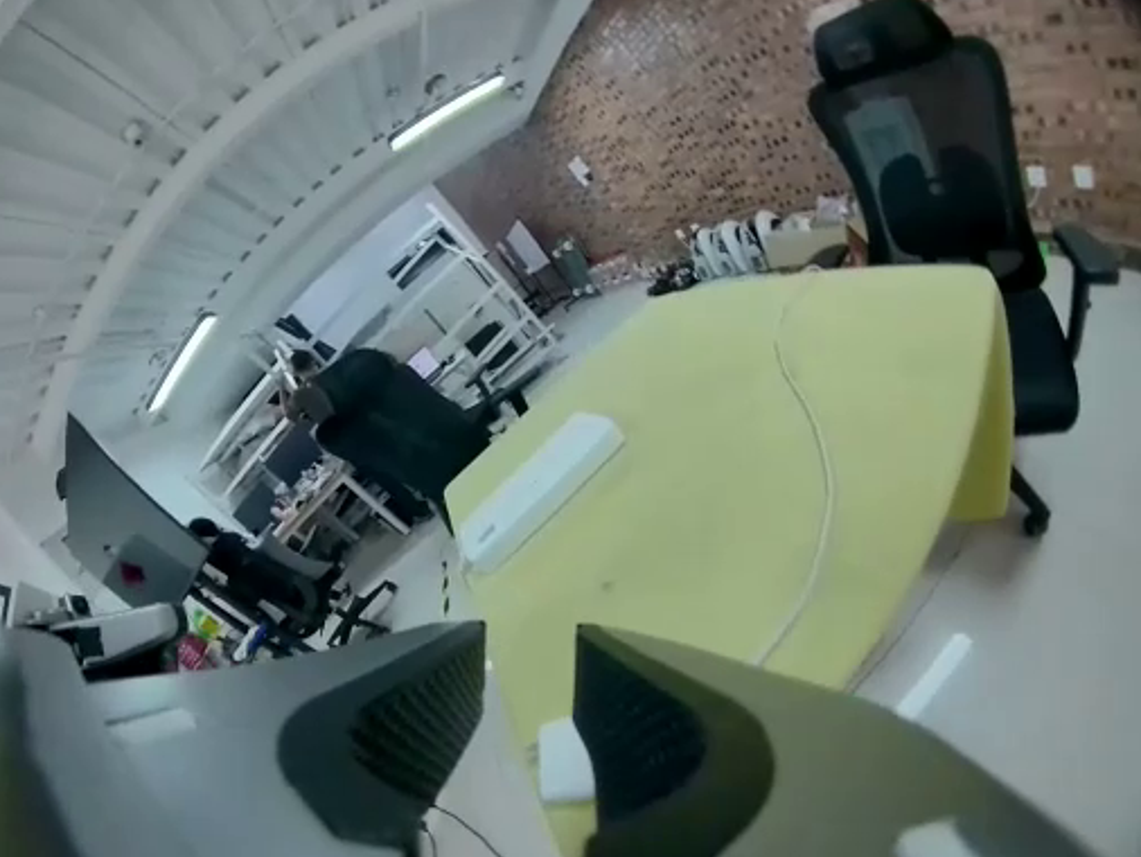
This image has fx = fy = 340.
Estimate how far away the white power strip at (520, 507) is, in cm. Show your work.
Real size ≈ 22.6 cm
Opposite edges: (465, 560), (611, 420)
Apparent size = √((611 − 465)² + (560 − 420)²) = 202 px
Distance from the camera = focal length × real size / apparent size = 340 × 22.6 / 202 = 38.0 cm
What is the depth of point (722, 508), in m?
0.236
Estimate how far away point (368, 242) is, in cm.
508.1
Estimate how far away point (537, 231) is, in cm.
491.8
